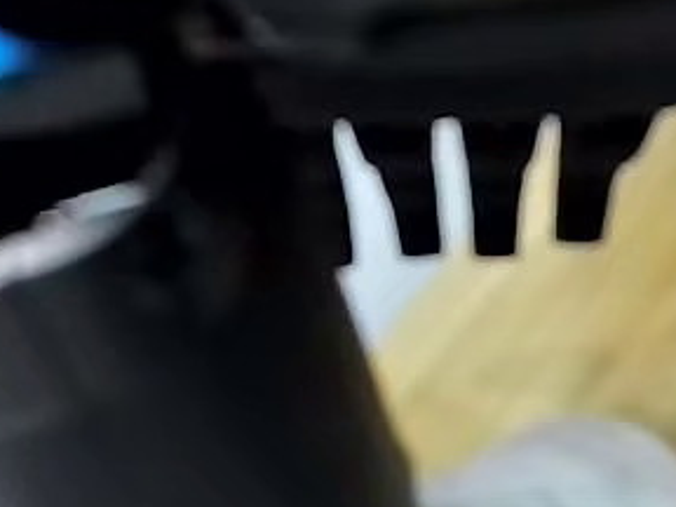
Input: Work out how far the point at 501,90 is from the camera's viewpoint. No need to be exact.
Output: 6 centimeters
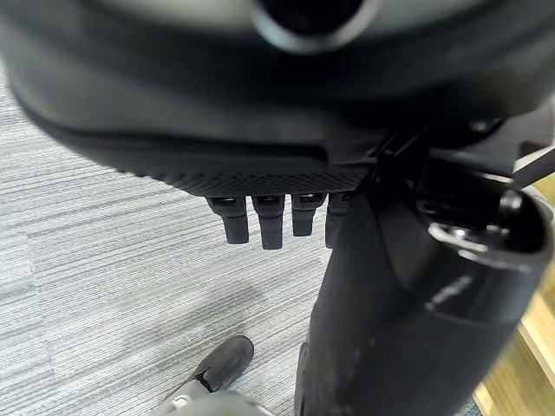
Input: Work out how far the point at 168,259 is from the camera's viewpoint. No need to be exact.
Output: 53 centimeters
